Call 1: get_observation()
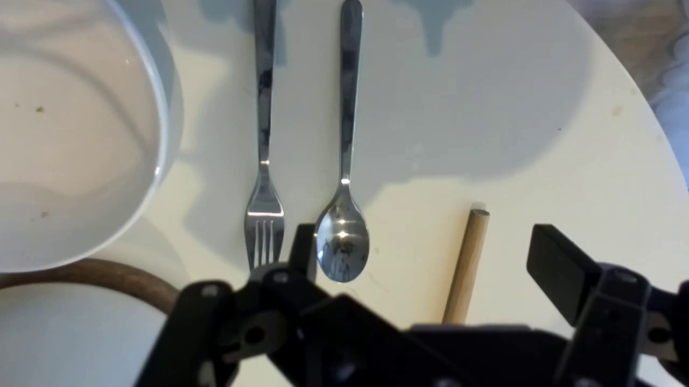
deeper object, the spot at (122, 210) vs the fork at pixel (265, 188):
the fork at pixel (265, 188)
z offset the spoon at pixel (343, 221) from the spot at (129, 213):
7.1cm
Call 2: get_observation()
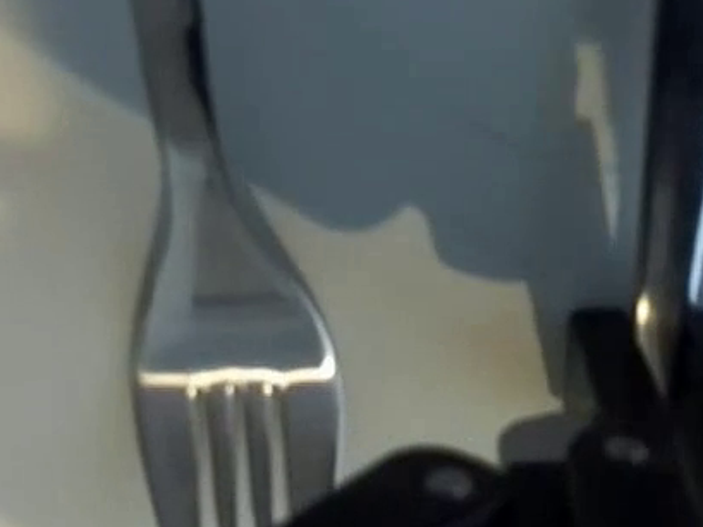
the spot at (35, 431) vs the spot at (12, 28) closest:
the spot at (12, 28)
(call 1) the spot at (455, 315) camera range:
32.7cm
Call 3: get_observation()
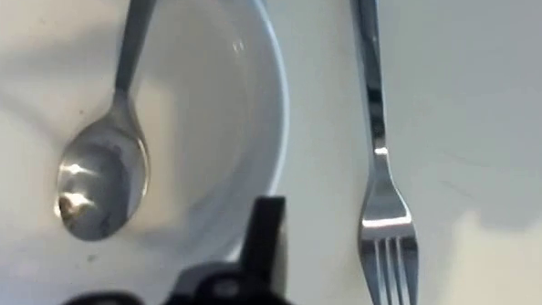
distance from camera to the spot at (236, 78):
30.0cm
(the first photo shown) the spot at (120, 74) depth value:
22.7cm
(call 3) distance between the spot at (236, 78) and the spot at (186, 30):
3.0cm
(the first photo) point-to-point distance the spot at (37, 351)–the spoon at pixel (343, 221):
18.8cm
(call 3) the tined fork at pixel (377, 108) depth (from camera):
30.1cm
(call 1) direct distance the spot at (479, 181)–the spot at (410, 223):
5.9cm
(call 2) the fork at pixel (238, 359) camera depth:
16.5cm
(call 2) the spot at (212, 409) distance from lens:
16.8cm
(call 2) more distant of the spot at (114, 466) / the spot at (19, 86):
the spot at (114, 466)
